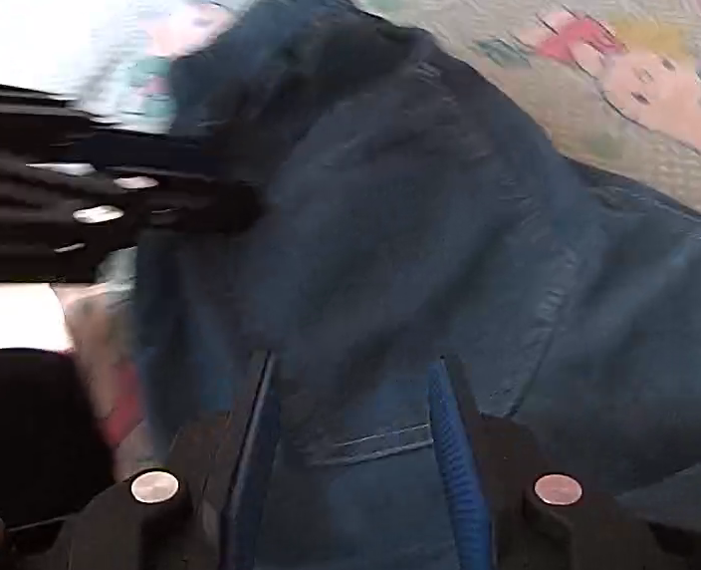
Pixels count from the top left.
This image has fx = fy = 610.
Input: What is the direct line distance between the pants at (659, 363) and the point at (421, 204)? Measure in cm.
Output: 9.3 cm.
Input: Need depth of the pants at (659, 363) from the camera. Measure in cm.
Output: 17.2 cm.
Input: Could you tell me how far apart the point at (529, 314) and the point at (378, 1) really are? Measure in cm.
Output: 21.1 cm.
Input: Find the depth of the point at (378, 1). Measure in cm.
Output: 31.1 cm.
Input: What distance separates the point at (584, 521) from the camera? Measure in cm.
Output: 7.2 cm.
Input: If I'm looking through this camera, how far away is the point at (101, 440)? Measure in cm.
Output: 20.8 cm.
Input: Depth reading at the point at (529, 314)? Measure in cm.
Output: 18.6 cm.
